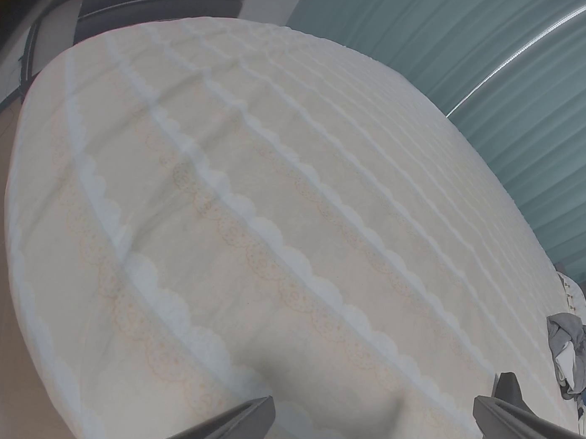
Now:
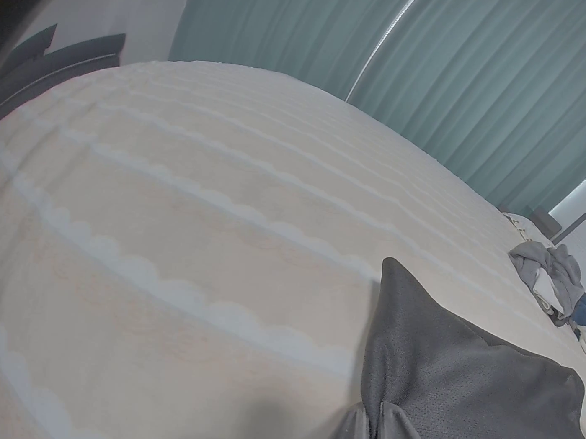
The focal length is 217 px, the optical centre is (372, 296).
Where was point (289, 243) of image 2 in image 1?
[397, 272]
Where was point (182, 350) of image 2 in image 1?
[326, 332]
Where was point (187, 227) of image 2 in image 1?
[332, 237]
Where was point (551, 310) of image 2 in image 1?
[564, 382]
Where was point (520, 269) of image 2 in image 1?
[551, 336]
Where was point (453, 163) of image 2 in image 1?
[528, 207]
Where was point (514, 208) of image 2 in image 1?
[570, 270]
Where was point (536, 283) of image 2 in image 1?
[560, 354]
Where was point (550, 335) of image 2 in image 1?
[554, 404]
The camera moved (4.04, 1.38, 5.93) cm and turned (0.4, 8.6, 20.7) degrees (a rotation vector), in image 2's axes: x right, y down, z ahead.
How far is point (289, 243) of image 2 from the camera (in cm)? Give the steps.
In image 1: (397, 272)
Lens distortion: small
With the camera's turn undone = (397, 272) rotated by (-0.4, -8.6, -20.7) degrees = (355, 272)
Disparity in x = 355 − 289 = 66 px
Pixels from centre = 355 − 372 = -17 px
Depth = (focal length × move right − pixels from centre × move ahead) ÷ disparity = (217 × 4.04 − (-17) × 5.93) ÷ 66 = (876.68 − (-100.81)) ÷ 66 = 977.49 ÷ 66 = 14.8 cm
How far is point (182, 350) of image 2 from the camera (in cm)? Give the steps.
In image 1: (326, 332)
Lens distortion: too large to triangulate
Depth ≈ 7.1 cm
